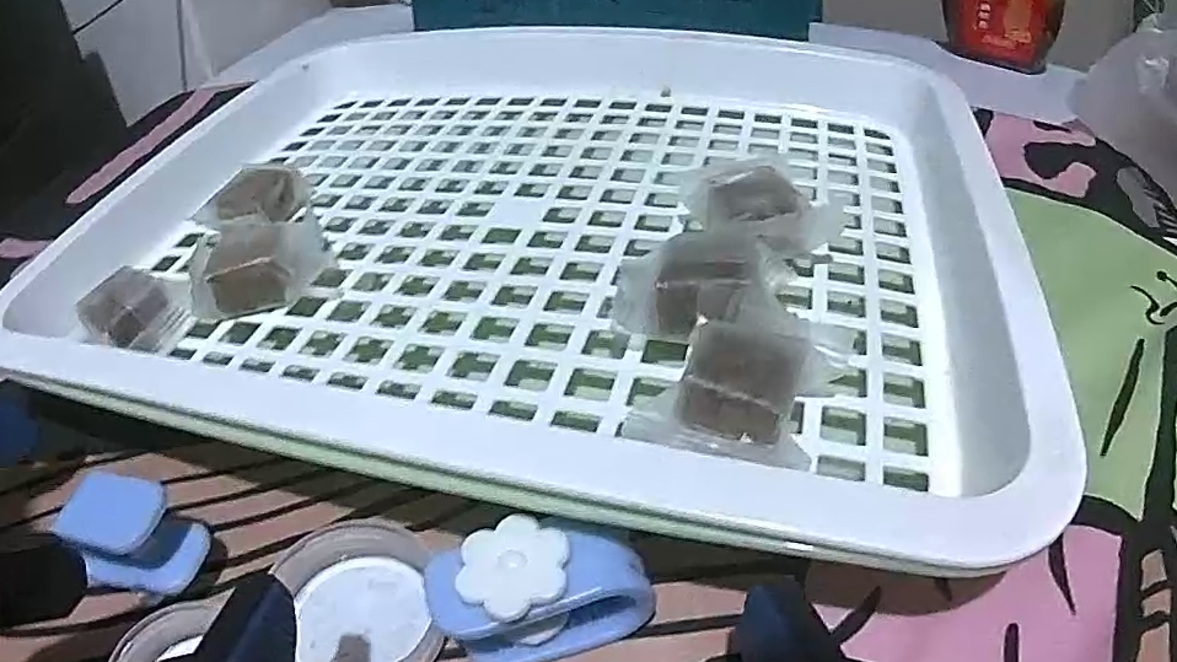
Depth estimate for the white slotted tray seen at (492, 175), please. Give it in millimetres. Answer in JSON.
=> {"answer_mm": 276}
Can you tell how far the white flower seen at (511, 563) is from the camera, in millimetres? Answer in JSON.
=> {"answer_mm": 137}
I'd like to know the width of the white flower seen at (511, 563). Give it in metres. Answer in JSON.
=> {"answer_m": 0.020}
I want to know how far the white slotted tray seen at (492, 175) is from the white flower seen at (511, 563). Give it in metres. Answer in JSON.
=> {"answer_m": 0.178}
